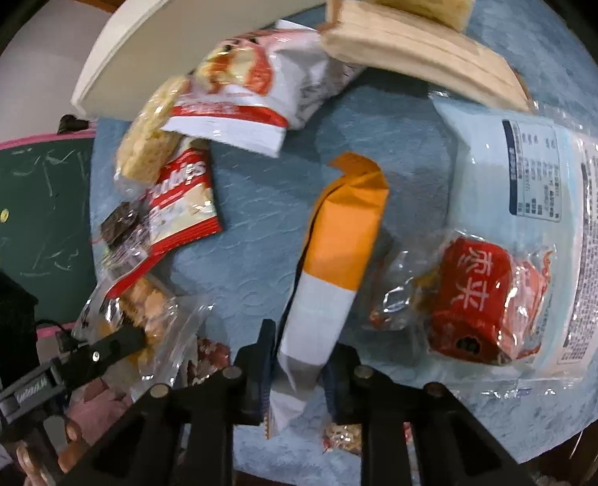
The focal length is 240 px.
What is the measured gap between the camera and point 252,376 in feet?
0.246

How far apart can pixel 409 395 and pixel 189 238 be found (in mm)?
149

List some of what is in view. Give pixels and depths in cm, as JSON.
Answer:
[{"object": "orange-and-white snack bar", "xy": [335, 264], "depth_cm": 7.7}]

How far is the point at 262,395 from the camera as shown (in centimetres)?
7.0

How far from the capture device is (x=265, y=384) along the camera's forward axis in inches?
3.06

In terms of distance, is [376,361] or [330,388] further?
[376,361]

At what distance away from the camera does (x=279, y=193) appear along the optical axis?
0.450 ft

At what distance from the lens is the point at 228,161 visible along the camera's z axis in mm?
151

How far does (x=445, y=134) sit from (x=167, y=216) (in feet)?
0.600

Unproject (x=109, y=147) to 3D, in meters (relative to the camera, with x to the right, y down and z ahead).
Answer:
(-0.246, -0.133, 0.226)

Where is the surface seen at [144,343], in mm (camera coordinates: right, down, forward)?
(-102, 64, 125)

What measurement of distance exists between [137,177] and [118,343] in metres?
0.109

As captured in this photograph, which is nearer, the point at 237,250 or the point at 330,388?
the point at 330,388

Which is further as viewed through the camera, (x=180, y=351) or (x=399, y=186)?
(x=180, y=351)

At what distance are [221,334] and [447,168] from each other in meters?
0.175

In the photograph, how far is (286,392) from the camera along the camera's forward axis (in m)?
0.089

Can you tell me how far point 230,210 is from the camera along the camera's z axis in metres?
0.150

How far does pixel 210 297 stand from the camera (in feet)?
0.521
